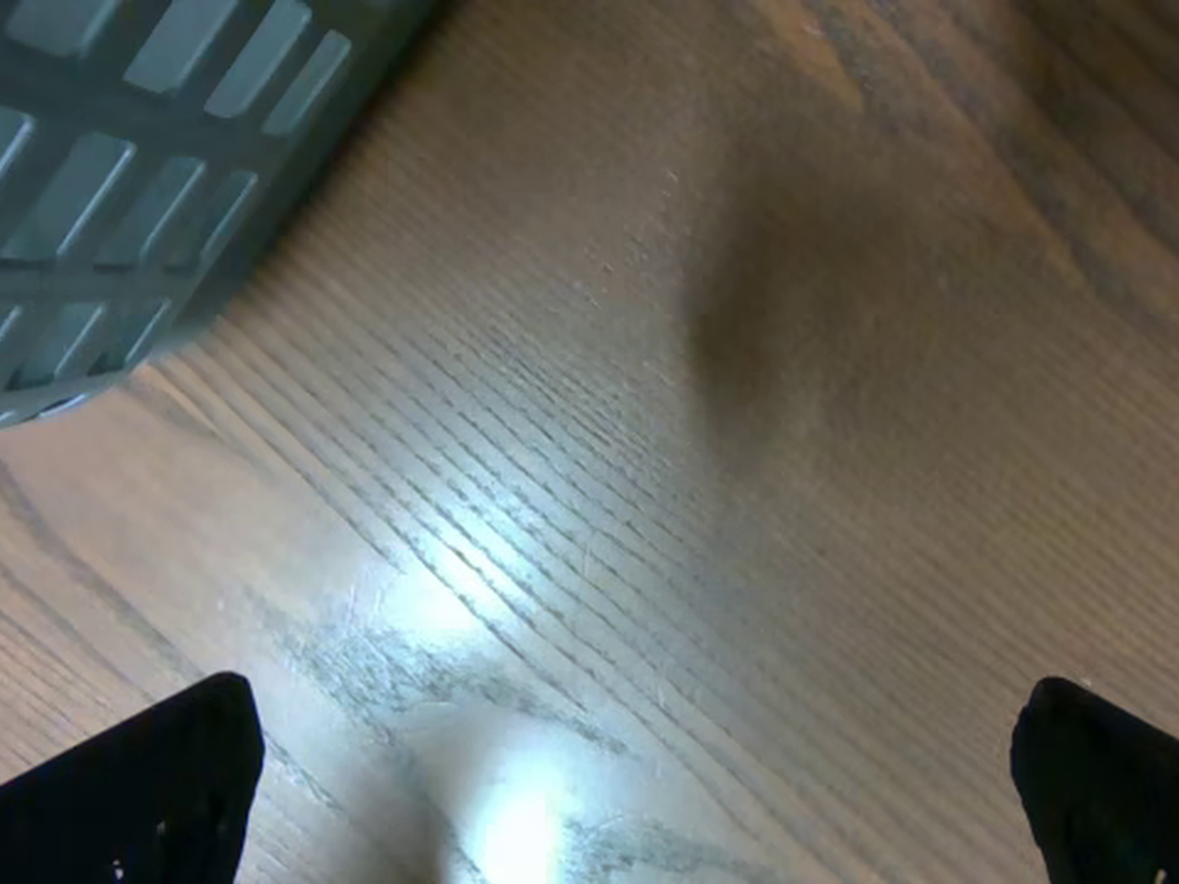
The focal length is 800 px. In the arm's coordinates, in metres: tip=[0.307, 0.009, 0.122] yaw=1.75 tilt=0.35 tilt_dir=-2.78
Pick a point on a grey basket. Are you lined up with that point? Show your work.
Grey basket: at (87, 138)
Going straight down, the gripper lands at: (661, 509)
Offset right in the image: about -0.090 m
Offset up in the image: about 0.078 m
Image right, in the arm's axes = (cos(yaw), sin(yaw)) = (cos(1.75), sin(1.75)) = (-0.178, 0.984)
Image up, in the arm's axes = (-sin(yaw), cos(yaw)) = (-0.984, -0.178)
Move = offset right * image right + offset up * image up = -0.090 * (-0.178, 0.984) + 0.078 * (-0.984, -0.178) = (-0.061, -0.102) m
Goal = tip + move = (0.307, 0.009) + (-0.061, -0.102) = (0.246, -0.093) m
Length of the move = sqrt((-0.061)^2 + (-0.102)^2) = 0.119 m
Lined up (within 0.02 m)? 0.119 >= 0.02, so no
